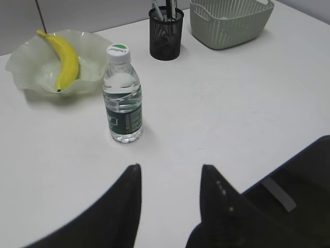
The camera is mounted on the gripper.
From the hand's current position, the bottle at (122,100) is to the left.
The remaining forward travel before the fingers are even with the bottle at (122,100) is 25.4 centimetres.
